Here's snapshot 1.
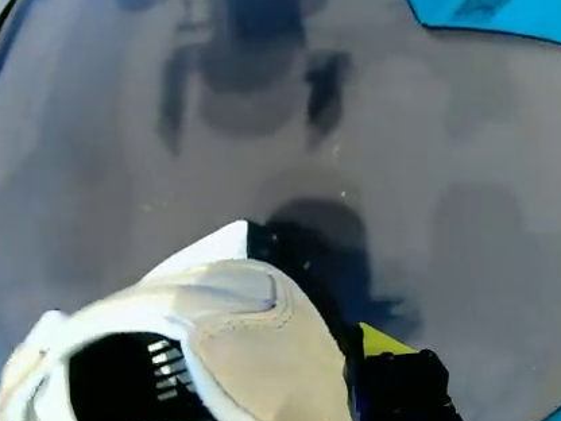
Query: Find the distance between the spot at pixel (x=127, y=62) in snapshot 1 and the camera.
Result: 19.2 centimetres
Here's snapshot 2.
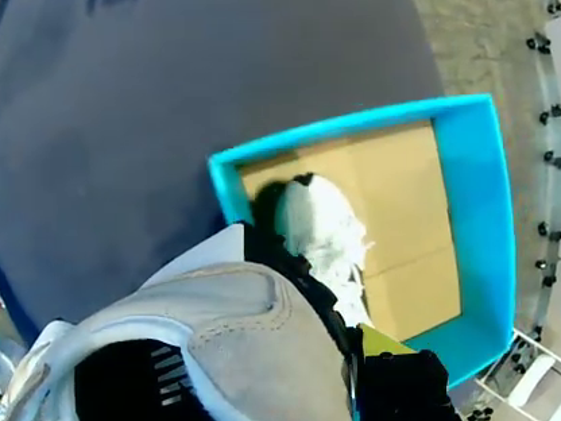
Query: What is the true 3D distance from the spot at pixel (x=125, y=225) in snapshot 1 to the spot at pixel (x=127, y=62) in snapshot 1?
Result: 13.4 centimetres
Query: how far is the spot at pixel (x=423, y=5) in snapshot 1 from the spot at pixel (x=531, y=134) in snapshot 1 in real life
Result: 13.5 centimetres
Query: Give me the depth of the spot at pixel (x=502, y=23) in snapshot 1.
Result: 14.5 centimetres
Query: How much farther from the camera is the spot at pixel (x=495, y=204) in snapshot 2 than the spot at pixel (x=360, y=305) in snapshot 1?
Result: 10.6 centimetres
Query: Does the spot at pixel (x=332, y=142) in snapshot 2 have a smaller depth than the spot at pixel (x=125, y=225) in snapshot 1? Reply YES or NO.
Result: NO
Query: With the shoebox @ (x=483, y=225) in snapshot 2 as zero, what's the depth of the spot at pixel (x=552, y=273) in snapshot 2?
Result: 93.4 centimetres
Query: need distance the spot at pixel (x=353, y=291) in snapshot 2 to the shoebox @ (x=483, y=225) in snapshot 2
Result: 20.0 centimetres
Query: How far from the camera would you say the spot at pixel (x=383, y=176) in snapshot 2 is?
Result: 37.7 centimetres
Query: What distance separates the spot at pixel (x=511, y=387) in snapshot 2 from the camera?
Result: 143.2 centimetres
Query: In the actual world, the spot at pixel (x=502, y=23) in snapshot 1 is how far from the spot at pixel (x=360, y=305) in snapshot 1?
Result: 25.9 centimetres
